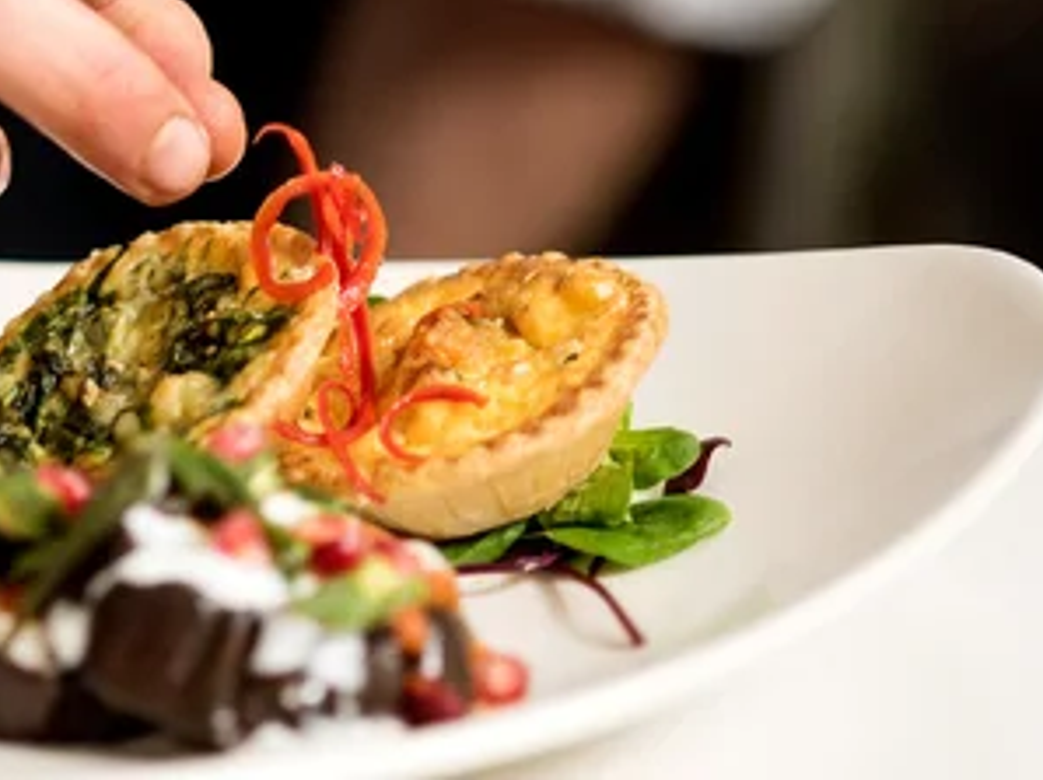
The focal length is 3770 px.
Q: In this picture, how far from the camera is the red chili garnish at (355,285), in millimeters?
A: 574 millimeters.
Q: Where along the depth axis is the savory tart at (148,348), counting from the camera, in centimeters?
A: 58.3 centimeters.
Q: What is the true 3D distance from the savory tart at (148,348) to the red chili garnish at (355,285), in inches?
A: 1.3 inches.
